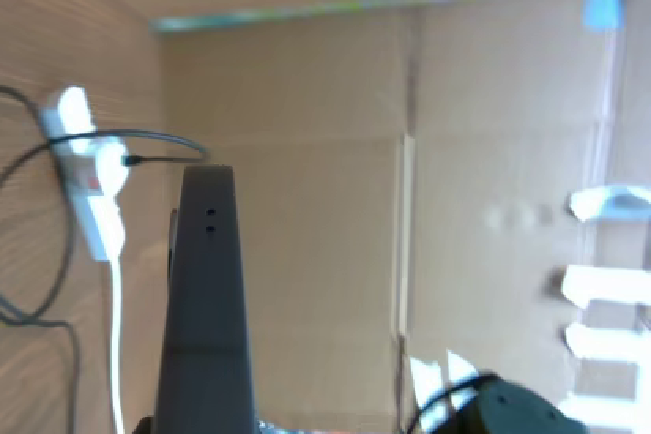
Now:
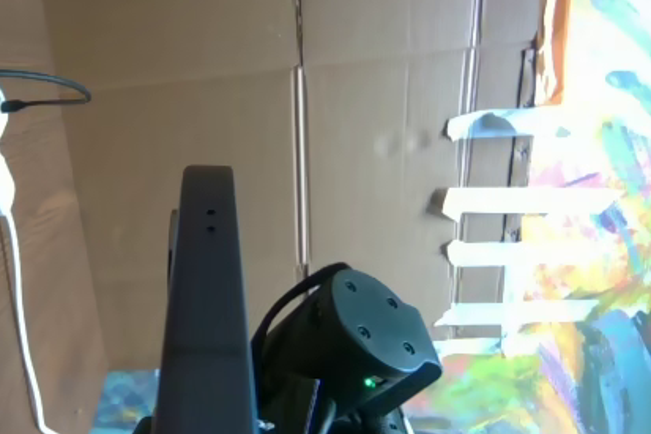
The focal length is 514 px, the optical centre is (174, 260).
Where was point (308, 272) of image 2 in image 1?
[404, 344]
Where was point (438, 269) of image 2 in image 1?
[555, 355]
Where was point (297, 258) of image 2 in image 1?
[392, 328]
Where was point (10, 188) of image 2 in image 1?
[120, 236]
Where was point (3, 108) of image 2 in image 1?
[124, 162]
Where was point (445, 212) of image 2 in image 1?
[565, 293]
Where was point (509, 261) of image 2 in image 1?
[644, 355]
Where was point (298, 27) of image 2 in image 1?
[410, 96]
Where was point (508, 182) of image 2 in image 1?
[644, 266]
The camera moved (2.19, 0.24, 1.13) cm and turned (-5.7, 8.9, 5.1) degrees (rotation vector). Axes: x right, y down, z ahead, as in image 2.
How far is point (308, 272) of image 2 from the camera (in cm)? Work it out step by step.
Match in image 1: (404, 344)
Lens distortion: small
Corrected for the turn = (404, 344) rotated by (5.7, -8.9, -5.1) degrees = (316, 273)
Parallax in x = 316 − 308 = 8 px, too small to triangulate
Depth by eye ≈ 103.7 cm
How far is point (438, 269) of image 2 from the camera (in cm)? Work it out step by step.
Match in image 1: (555, 355)
Lens distortion: small
Corrected for the turn = (555, 355) rotated by (5.7, -8.9, -5.1) degrees = (444, 269)
Parallax in x = 444 − 438 = 6 px, too small to triangulate
Depth by eye ≈ 102.7 cm
